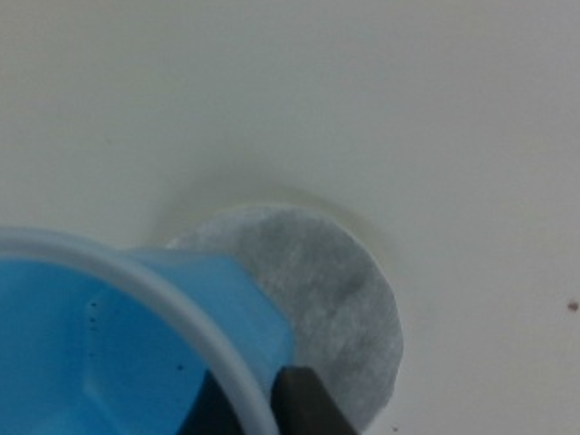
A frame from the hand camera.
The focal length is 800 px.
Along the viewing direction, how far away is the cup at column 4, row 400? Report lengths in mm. 160
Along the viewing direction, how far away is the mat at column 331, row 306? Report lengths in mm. 261
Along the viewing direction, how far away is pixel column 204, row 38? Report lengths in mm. 251
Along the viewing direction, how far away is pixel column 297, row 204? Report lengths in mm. 263
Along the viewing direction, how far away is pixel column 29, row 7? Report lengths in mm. 251
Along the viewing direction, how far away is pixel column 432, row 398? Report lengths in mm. 269
